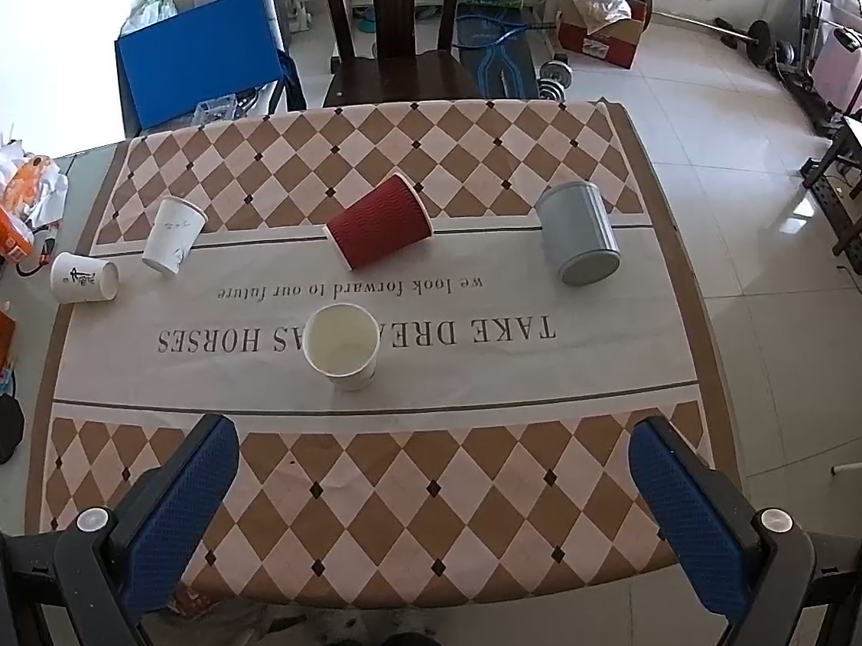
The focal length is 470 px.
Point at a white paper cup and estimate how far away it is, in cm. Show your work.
Location: (340, 342)
Edges: (302, 338), (378, 352)
Size in pixels = √((378 - 302)² + (352 - 338)²) = 77 px
Physical size ≈ 7.4 cm
Depth = focal length × physical size / size in pixels = 470 × 7.4 / 77 = 45.2 cm
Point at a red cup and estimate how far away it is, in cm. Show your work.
Location: (387, 222)
Edges: (340, 251), (419, 199)
Size in pixels = √((419 - 340)² + (251 - 199)²) = 95 px
Physical size ≈ 10.5 cm
Depth = focal length × physical size / size in pixels = 470 × 10.5 / 95 = 51.9 cm
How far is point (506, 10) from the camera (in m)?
1.812
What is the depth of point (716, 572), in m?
0.066
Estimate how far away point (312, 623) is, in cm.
84.6
